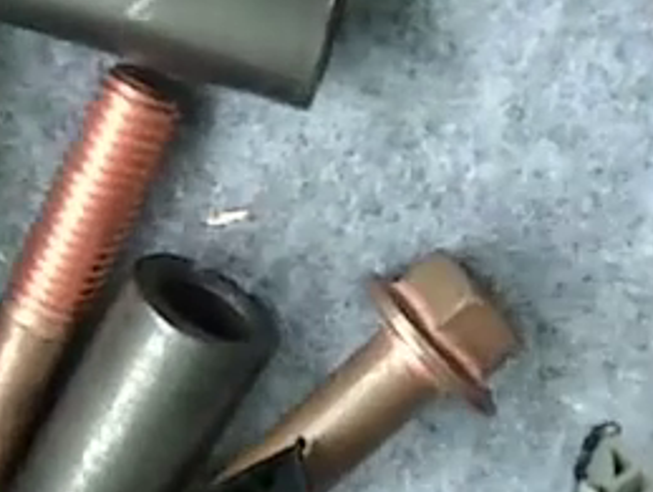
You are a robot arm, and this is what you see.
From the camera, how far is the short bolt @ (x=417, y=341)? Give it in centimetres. 12.0 cm
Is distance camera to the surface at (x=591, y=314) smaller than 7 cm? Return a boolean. False
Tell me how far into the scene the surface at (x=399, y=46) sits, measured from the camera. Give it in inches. 4.7 in
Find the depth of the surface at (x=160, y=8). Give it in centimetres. 10.6 cm
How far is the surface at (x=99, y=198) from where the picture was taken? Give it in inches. 4.8 in
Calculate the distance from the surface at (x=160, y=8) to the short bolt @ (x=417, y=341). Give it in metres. 0.043 m
